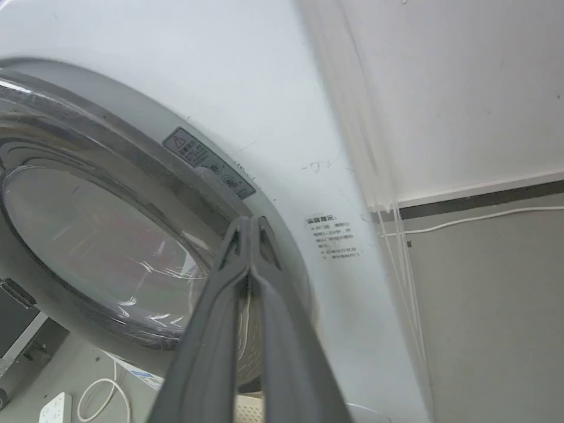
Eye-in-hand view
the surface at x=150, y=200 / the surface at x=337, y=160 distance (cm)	11.6
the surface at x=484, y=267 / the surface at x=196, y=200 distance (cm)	74.0
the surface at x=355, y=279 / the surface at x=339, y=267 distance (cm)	1.8
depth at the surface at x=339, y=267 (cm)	24.6
